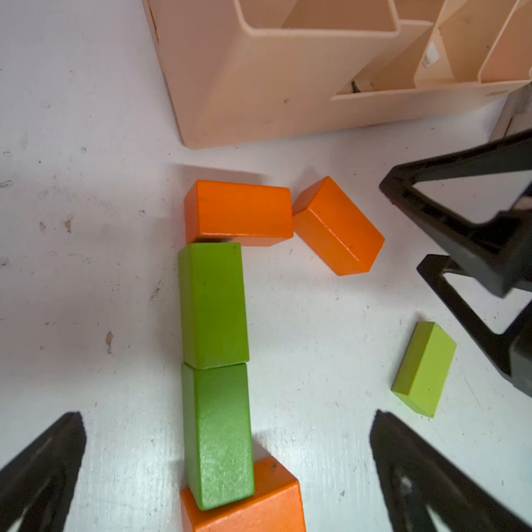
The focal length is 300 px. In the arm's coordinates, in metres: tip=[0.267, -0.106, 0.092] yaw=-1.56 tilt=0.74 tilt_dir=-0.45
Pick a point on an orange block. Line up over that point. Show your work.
Orange block: pixel (258, 506)
Spot straight below the gripper: (170, 381)
Error right in the image ≈ 0.040 m
Error up in the image ≈ -0.053 m
Image right, in the arm's axes = (cos(yaw), sin(yaw)) = (cos(-1.56), sin(-1.56)) = (0.011, -1.000)
Image up, in the arm's axes = (-sin(yaw), cos(yaw)) = (1.000, 0.011)
Move = error right · image right + error up · image up = 0.040 · (0.011, -1.000) + (-0.053) · (1.000, 0.011) = (-0.053, -0.041) m
New position = tip + move = (0.267, -0.106) + (-0.053, -0.041) = (0.214, -0.147) m
Distance to move = √((-0.053)² + (-0.041)²) = 0.067 m
Lined up before moving (within 0.02 m)? 0.067 ≥ 0.02, so no
